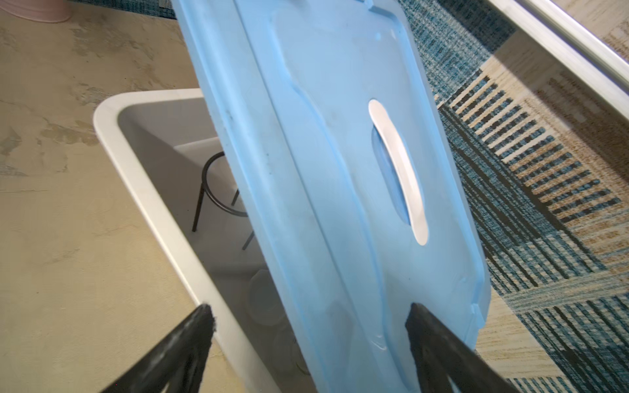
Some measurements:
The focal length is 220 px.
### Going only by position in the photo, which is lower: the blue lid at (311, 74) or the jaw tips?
The jaw tips

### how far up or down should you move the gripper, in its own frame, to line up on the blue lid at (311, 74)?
8.8 centimeters up

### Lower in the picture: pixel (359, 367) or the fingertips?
Pixel (359, 367)

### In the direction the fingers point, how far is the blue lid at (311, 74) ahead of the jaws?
Around 9.5 centimeters

